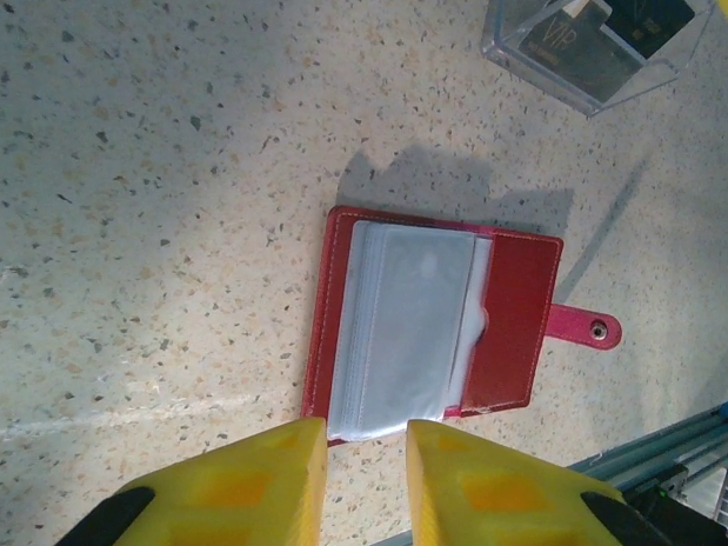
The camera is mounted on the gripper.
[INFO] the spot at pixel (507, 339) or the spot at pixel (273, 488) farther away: The spot at pixel (507, 339)
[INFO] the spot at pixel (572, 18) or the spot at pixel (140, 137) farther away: The spot at pixel (572, 18)
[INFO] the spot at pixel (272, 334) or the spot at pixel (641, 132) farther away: The spot at pixel (641, 132)
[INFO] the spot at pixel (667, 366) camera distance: 43.5 cm
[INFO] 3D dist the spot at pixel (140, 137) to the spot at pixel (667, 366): 48.4 cm
